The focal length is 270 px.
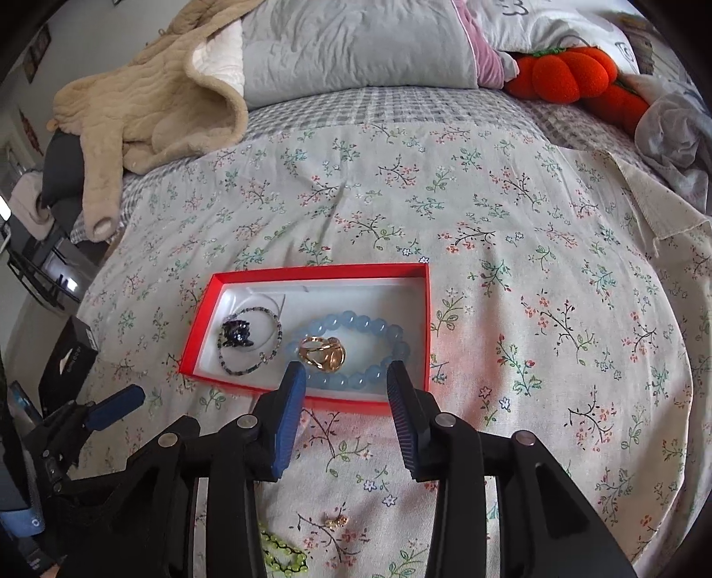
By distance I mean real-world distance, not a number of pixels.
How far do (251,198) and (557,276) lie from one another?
42.9 centimetres

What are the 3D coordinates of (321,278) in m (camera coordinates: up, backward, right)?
(0.017, -0.204, -0.020)

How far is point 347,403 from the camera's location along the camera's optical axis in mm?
142

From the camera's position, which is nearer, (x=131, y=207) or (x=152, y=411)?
(x=152, y=411)

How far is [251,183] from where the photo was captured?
405mm

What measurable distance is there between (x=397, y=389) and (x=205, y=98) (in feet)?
2.773

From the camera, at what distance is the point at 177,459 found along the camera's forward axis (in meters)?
0.057

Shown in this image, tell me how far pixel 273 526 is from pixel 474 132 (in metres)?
0.499

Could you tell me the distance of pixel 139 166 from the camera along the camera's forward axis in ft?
2.138

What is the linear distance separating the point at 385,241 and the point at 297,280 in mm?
103

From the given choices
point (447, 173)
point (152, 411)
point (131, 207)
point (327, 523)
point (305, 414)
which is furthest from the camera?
point (131, 207)

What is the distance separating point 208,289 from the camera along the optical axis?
0.215m

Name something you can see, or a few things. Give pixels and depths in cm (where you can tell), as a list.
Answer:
- floral bedspread (511, 222): 25.6 cm
- grey pillow (356, 45)
- beige quilted blanket (147, 102)
- grey checked sheet (400, 105): 40.7 cm

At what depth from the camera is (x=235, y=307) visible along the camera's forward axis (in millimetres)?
223

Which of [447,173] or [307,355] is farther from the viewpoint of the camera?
[447,173]

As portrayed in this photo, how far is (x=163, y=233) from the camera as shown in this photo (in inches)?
16.10

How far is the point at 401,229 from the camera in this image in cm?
27.0

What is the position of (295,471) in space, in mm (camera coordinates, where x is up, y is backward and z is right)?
(-125, -168, -38)
